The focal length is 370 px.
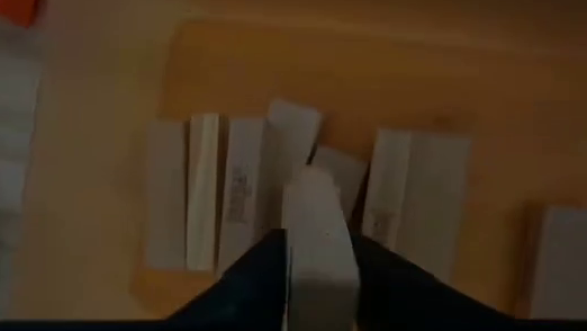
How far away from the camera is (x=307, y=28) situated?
183mm

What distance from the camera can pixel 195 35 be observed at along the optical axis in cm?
19.5

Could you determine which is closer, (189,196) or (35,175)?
(189,196)

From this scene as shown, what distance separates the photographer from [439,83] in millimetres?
171

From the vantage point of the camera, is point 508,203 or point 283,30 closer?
point 508,203

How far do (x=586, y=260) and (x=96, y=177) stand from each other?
0.788 ft

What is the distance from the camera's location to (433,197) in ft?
0.500

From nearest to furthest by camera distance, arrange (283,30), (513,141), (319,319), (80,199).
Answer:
(319,319), (513,141), (283,30), (80,199)

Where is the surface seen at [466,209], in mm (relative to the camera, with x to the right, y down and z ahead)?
(79, 20, 168)

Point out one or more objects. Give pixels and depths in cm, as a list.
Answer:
- tan wooden block [317, 257]: 8.2 cm

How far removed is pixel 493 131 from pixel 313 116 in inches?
3.20

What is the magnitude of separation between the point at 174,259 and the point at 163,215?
2.3 centimetres

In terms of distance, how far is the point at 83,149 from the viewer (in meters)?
0.208

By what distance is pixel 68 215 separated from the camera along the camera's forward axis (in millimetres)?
210

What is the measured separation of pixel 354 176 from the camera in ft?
0.523

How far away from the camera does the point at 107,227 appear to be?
205mm

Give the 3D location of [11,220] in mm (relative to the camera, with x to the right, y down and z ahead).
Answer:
(-174, 34, 217)

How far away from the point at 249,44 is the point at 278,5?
2.4 centimetres
